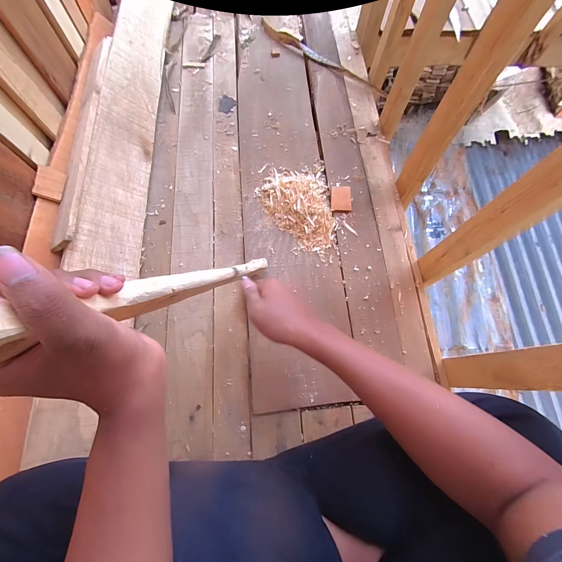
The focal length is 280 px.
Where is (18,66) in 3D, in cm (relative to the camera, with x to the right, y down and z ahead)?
(-45.4, -37.1, 47.6)

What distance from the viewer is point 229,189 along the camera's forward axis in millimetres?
637

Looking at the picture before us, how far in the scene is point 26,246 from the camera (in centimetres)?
45.5

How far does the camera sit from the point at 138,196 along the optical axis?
0.59 metres

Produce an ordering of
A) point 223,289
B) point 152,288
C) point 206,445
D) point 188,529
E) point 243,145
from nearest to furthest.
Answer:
point 152,288
point 188,529
point 206,445
point 223,289
point 243,145

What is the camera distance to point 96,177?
53.8 centimetres

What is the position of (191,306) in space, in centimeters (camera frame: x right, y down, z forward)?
(-17.6, 5.1, 54.1)

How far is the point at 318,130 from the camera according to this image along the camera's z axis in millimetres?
701

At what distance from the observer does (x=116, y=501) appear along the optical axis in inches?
7.76

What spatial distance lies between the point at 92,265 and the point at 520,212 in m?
0.67

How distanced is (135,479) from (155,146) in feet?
2.28

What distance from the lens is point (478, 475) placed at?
9.98 inches

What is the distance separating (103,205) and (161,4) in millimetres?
699

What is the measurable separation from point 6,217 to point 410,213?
1.20 metres

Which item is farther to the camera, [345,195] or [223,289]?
[345,195]

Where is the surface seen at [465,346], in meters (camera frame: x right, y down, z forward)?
(0.687, 0.243, 1.027)

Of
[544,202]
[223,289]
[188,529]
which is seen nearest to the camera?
[188,529]

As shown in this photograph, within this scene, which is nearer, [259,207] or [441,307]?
[259,207]

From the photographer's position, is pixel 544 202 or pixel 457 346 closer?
pixel 544 202

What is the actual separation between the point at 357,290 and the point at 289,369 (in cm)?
20.8

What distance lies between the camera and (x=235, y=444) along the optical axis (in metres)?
0.47

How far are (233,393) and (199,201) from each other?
415mm

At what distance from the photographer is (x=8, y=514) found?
0.28 metres
